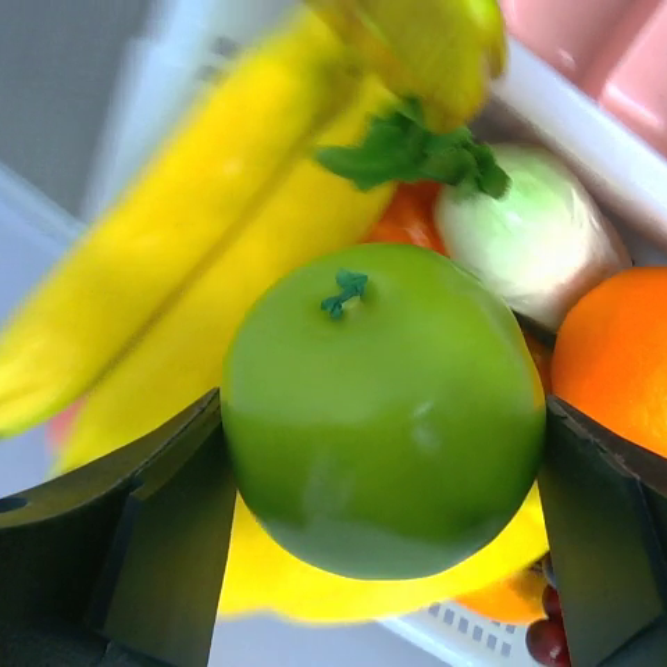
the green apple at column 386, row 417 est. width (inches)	2.8
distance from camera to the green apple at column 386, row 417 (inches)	4.2
